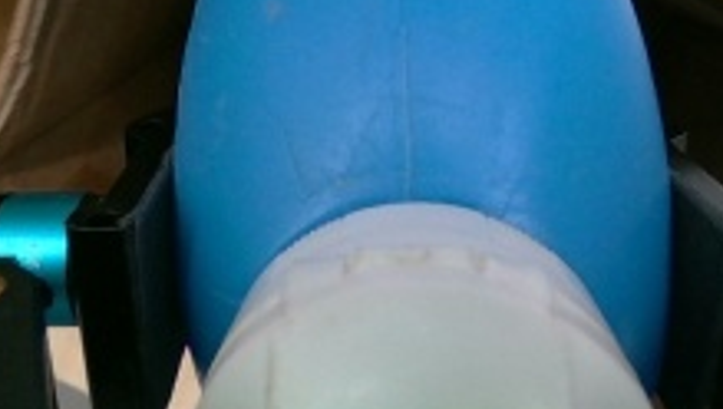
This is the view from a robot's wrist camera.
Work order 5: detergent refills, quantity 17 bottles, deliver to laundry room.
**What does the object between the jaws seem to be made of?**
It seems to be made of plastic.

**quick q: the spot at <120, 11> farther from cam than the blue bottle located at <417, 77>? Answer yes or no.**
yes

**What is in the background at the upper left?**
A brown, blurry surface

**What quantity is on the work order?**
17 bottles

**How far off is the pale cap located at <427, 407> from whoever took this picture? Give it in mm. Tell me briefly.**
54 millimeters from the camera.

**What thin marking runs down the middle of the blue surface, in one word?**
Seam

